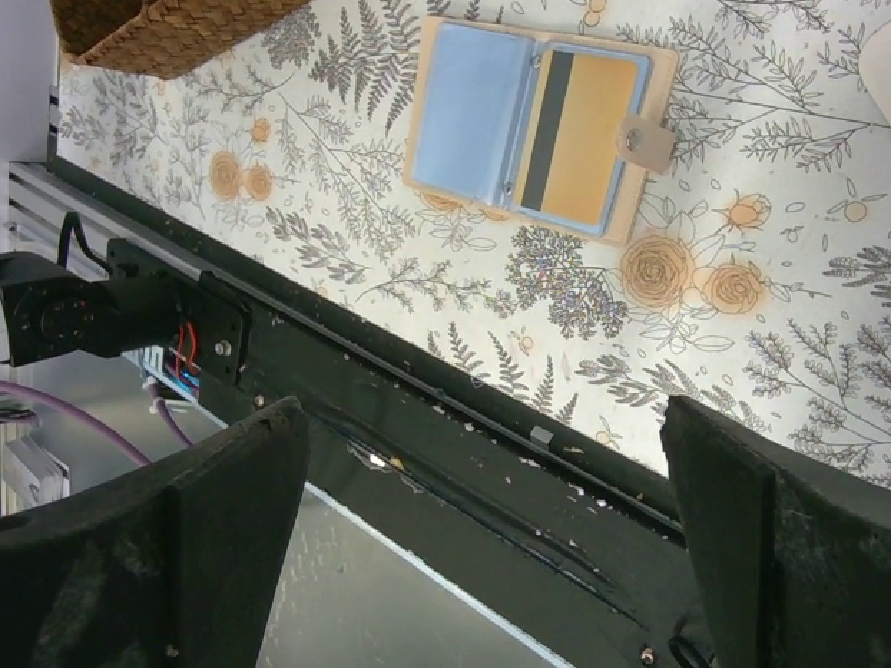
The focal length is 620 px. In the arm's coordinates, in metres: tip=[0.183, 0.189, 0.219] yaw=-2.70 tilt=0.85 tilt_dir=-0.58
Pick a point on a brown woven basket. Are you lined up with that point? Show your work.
Brown woven basket: pixel (139, 26)
Where the gripper would land, going straight down: (697, 303)
Gap right in the image ≈ -0.343 m
Gap up in the image ≈ 0.172 m
Image right, in the arm's axes = (cos(yaw), sin(yaw)) = (cos(-2.70), sin(-2.70)) = (-0.904, -0.427)
Image up, in the arm's axes = (-sin(yaw), cos(yaw)) = (0.427, -0.904)
Move = gap right · image right + gap up · image up = -0.343 · (-0.904, -0.427) + 0.172 · (0.427, -0.904) = (0.384, -0.009) m
Goal = tip + move = (0.183, 0.189) + (0.384, -0.009) = (0.567, 0.180) m
Distance to move = √(0.384² + (-0.009)²) = 0.384 m
Lined up (within 0.02 m)? 0.384 ≥ 0.02, so no
